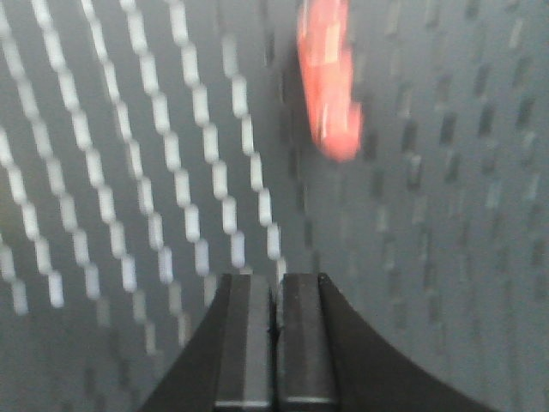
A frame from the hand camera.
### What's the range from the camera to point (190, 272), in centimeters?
Looks like 17.3 centimeters.

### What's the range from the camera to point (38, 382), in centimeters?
Looks like 18.4 centimeters.

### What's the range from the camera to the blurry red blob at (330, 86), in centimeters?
Looks like 12.9 centimeters.

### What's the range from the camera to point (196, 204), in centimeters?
Looks like 16.7 centimeters.

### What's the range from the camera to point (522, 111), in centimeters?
Looks like 16.5 centimeters.

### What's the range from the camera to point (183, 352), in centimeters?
Looks like 8.0 centimeters.

